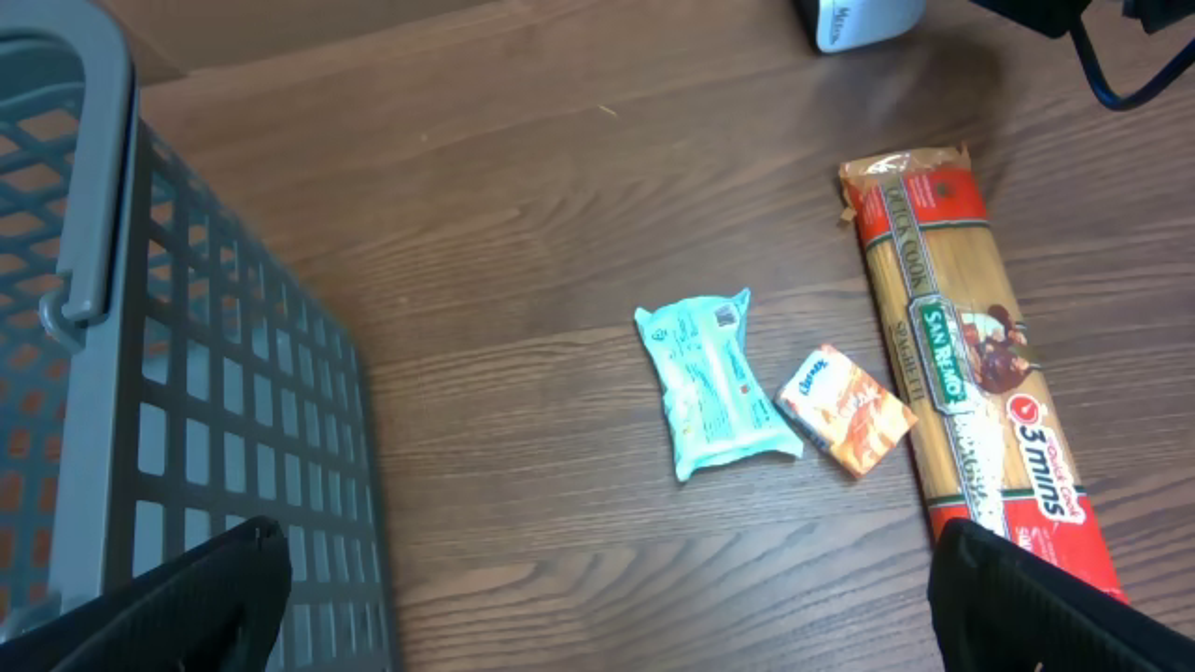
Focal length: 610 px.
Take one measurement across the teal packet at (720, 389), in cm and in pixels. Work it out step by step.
Real span ≈ 11.9 cm
Edge pixels: (696, 297), (738, 458)
Span in pixels = sqrt((738 - 696)^2 + (458 - 297)^2) = 166 px
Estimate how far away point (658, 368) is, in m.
0.42
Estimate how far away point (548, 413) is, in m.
0.44
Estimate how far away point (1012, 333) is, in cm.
38.0
